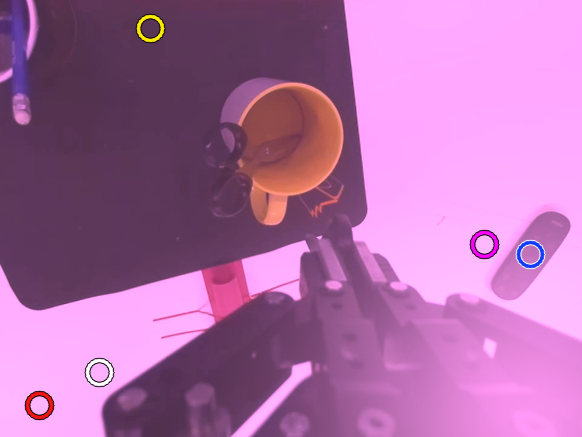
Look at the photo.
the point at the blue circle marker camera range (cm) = 51.3
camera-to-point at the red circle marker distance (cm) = 45.2
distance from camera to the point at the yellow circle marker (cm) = 34.0
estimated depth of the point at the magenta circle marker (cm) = 50.2
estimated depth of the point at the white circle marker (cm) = 45.3
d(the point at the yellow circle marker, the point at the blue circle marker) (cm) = 48.0
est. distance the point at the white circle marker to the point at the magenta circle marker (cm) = 46.5
